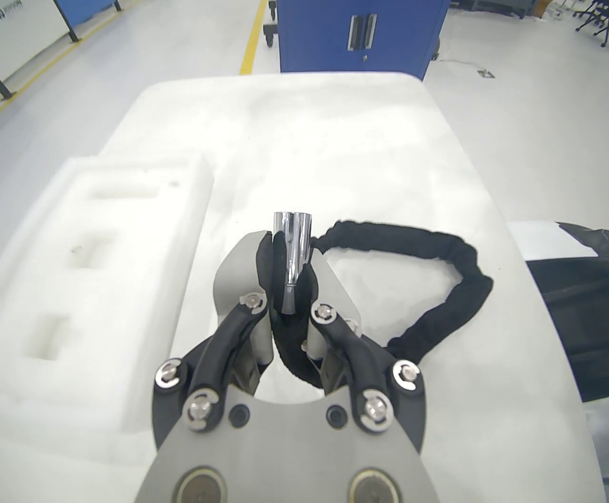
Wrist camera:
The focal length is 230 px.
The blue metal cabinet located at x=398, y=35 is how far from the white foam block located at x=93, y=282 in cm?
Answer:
120.9
